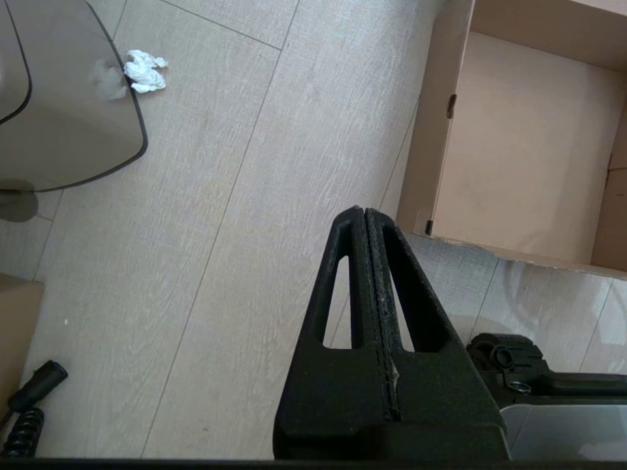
1. Let me check the distance from the point at <181, 136> to the point at <379, 67>. (in centimeters)
That's roughly 30.4 cm.
2. So how far away from us is the point at <45, 353> in this picture? (in centimeters)
The depth is 60.6 cm.
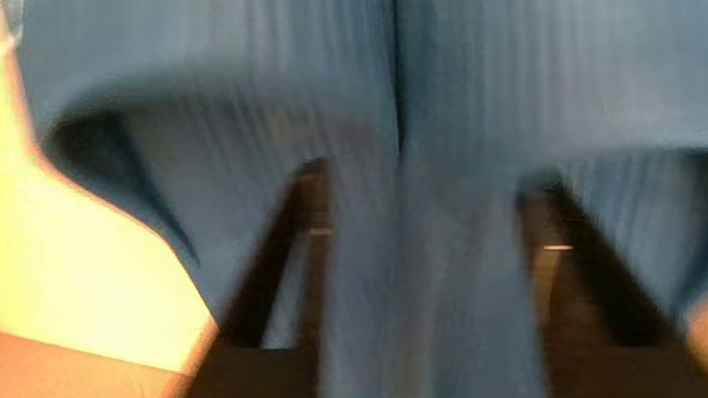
3. Let me check the distance from the point at <35, 312> to the point at <142, 286>. (in centimeters)
That's roughly 6.7 cm.
4. So how far away from us is the point at <27, 191> in this picture? (in centimeters)
The depth is 30.0 cm.
